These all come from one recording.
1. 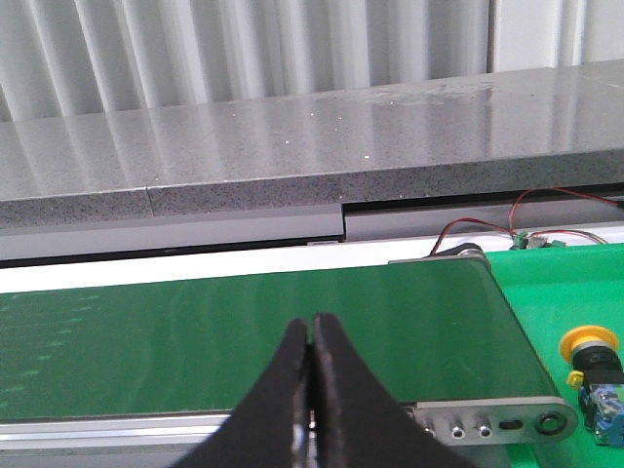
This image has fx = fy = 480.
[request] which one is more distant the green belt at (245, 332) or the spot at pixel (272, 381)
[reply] green belt at (245, 332)
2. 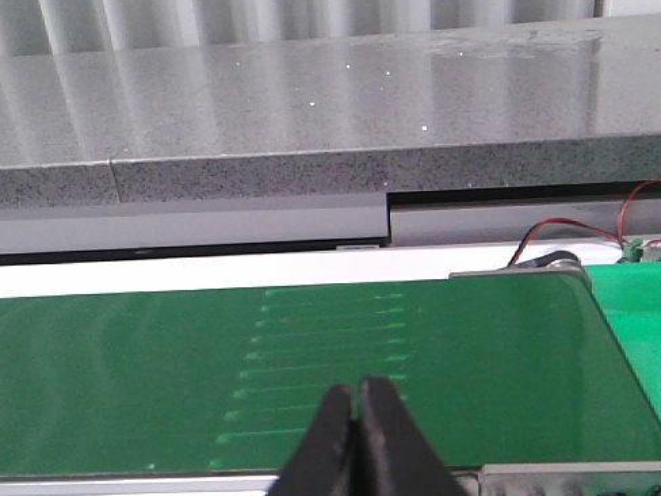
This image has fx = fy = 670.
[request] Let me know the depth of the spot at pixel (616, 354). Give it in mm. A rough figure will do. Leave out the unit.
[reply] 309
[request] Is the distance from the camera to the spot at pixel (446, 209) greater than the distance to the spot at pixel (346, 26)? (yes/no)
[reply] no
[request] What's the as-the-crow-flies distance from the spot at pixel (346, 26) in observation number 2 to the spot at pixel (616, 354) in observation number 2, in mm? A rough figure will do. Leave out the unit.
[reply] 795
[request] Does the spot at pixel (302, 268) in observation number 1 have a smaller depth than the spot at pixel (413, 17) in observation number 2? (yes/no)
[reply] yes
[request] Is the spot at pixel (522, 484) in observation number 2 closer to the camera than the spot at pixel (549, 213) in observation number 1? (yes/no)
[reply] yes
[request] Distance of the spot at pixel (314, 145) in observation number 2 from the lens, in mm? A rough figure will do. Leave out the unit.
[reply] 554
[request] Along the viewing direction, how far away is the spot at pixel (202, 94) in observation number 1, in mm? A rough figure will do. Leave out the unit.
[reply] 1028
